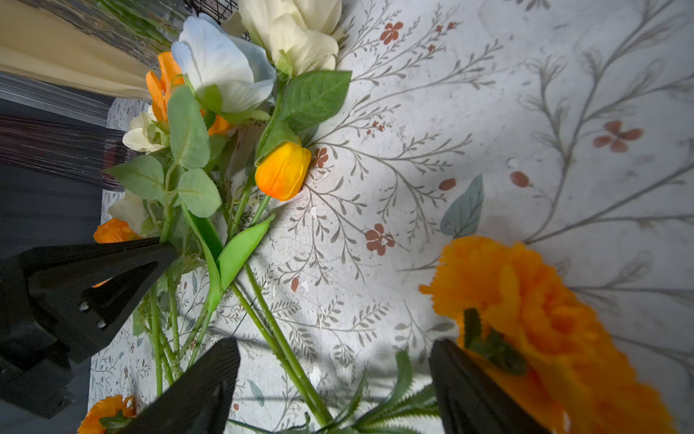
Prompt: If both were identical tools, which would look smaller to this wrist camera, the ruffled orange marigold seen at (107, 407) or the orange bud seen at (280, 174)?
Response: the ruffled orange marigold

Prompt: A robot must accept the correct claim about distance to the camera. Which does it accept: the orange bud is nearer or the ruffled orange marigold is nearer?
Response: the orange bud is nearer

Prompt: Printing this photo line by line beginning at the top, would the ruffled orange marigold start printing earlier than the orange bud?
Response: no

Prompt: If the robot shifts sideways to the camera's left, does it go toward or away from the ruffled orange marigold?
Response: toward

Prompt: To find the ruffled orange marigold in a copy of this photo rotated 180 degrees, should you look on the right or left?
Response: right

